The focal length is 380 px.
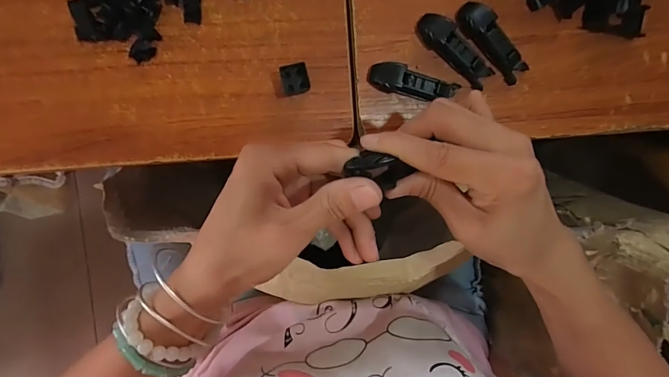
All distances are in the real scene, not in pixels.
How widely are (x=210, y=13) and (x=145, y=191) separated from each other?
0.585 ft

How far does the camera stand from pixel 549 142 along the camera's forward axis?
869mm

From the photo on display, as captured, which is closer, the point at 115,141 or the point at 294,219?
the point at 294,219

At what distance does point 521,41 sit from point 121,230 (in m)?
0.368

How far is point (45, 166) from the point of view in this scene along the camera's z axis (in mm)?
274

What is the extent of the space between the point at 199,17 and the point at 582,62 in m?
0.317

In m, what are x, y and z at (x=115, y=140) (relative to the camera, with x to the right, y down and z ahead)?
(-0.160, -0.035, 0.278)

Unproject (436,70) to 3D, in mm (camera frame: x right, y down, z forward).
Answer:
(83, -95, 306)

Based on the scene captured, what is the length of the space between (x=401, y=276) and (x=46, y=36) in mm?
318

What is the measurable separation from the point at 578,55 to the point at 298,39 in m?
0.240

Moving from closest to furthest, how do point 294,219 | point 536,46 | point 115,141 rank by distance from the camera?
point 294,219
point 115,141
point 536,46

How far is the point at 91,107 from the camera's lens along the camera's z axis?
27.5cm

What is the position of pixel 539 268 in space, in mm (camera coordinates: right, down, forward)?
(114, 45, 210)

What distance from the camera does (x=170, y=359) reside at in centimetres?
21.0

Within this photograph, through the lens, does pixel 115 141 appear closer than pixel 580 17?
Yes

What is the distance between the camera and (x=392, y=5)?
299 millimetres

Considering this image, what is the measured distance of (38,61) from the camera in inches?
10.64

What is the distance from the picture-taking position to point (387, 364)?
255 millimetres

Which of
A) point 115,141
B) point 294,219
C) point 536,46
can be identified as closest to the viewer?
point 294,219

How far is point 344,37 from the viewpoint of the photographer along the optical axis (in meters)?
0.295

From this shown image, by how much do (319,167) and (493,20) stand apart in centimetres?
19.7

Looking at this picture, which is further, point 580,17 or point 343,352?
point 580,17

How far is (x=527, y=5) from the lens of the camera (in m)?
0.310
